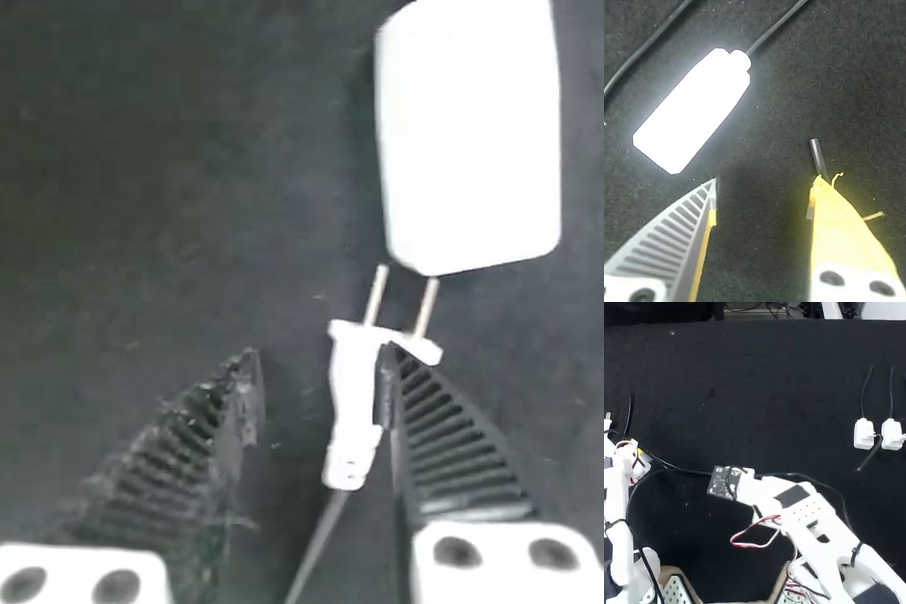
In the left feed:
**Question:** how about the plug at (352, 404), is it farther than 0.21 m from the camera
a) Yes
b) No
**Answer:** b

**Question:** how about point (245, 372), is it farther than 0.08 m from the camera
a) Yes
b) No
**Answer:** a

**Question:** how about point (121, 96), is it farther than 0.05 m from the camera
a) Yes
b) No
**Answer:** a

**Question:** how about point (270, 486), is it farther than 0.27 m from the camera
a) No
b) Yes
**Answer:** a

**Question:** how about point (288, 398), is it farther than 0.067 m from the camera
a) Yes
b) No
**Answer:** a

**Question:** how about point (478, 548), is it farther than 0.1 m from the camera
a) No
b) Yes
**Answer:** a

